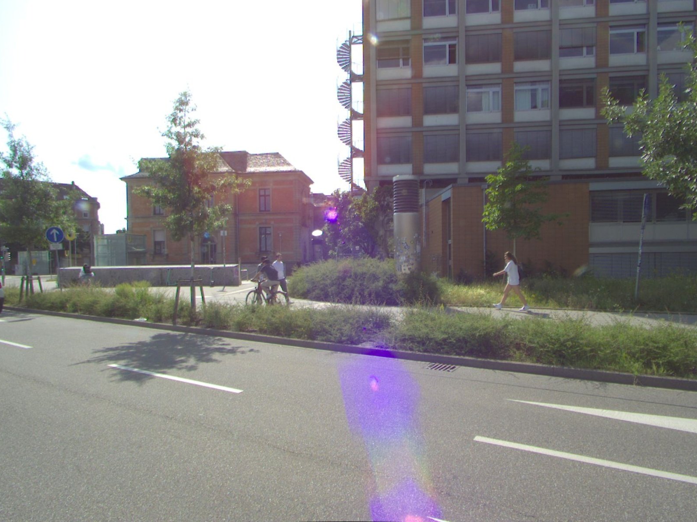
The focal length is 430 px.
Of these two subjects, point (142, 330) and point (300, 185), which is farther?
point (300, 185)

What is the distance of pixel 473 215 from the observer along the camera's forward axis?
69.7 feet

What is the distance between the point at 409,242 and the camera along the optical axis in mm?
14770

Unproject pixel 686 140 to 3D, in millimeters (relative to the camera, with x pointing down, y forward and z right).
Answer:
(-1492, 5566, 4362)

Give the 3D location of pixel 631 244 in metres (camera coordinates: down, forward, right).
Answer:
(-0.76, 20.26, 13.36)

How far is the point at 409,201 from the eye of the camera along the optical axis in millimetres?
14865

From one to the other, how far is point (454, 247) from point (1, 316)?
1849cm

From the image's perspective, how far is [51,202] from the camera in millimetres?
18229

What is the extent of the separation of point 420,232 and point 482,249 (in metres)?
7.31

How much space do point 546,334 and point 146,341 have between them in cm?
795

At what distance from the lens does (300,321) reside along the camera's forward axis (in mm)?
9351

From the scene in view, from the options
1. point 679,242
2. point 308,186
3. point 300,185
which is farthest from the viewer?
point 308,186

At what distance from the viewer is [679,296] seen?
11.8 meters

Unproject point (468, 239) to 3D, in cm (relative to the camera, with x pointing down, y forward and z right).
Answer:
(-101, 2128, 595)

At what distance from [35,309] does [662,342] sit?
18986mm

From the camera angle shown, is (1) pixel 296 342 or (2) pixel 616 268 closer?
(1) pixel 296 342

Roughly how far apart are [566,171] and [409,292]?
24.1 metres

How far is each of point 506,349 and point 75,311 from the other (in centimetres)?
1427

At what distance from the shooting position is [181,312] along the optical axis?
12914 millimetres

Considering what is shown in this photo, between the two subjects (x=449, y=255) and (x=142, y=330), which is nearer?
(x=142, y=330)

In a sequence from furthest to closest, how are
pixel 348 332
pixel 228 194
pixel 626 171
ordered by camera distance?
1. pixel 626 171
2. pixel 228 194
3. pixel 348 332

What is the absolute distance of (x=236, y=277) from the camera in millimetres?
27858

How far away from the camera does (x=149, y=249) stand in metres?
48.5
